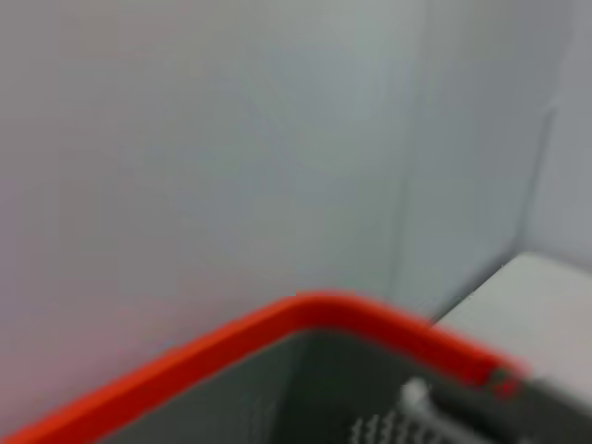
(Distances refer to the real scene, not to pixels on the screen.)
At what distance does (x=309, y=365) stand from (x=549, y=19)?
51.5cm

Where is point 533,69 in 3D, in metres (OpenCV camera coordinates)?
(0.282, -0.182, 0.662)

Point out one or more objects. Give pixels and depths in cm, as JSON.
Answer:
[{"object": "orange handle clip", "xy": [304, 314], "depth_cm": 37.4}]

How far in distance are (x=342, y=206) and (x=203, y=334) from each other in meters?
0.153

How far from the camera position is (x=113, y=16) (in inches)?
9.97

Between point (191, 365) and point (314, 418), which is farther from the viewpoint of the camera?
point (314, 418)

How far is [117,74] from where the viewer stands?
263 mm

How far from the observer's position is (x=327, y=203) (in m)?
0.427

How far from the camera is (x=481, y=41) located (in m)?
0.538

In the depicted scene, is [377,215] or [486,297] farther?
[486,297]

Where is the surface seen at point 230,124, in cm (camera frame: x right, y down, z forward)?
(-3.4, -5.9, 32.5)

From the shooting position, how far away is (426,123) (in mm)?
508

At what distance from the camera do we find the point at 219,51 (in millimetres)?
304

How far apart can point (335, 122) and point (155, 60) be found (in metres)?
0.159

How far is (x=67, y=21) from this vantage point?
23.9cm

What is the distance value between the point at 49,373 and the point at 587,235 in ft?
2.319

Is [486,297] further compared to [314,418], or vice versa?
[486,297]

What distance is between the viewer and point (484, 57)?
0.555 m
